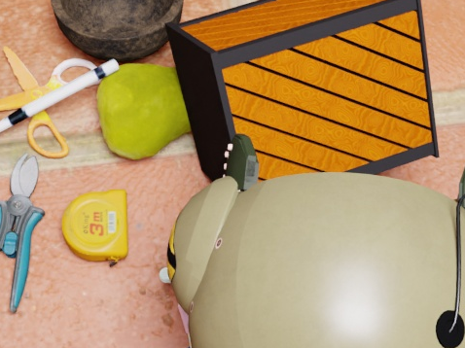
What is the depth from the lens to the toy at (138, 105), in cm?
82.6
